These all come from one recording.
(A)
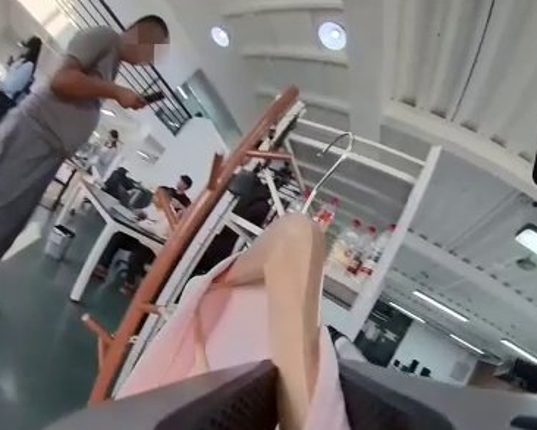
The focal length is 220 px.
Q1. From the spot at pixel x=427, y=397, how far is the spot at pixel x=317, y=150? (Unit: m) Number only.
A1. 0.900

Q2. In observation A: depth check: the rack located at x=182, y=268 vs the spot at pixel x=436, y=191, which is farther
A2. spot at pixel x=436, y=191

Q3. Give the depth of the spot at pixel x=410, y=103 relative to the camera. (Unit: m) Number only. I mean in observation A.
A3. 1.399

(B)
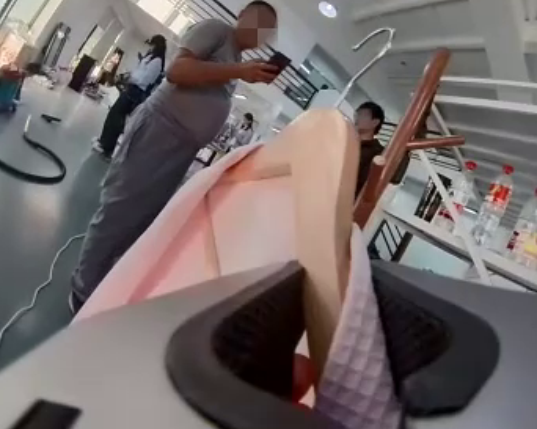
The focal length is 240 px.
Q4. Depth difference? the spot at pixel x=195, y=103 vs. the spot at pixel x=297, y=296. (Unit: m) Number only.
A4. 0.744

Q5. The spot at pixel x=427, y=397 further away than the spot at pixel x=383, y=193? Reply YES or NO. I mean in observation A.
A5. NO

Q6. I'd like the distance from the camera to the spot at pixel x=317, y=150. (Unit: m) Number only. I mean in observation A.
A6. 0.876

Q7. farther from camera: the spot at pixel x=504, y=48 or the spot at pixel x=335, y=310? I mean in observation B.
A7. spot at pixel x=504, y=48

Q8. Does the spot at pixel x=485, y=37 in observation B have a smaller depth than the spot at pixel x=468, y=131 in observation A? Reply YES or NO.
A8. YES

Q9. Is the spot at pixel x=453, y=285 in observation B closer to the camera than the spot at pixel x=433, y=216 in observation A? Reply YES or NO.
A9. YES

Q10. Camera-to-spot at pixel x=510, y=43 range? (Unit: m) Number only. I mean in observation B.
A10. 0.609

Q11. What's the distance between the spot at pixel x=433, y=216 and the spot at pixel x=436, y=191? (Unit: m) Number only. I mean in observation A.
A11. 0.439

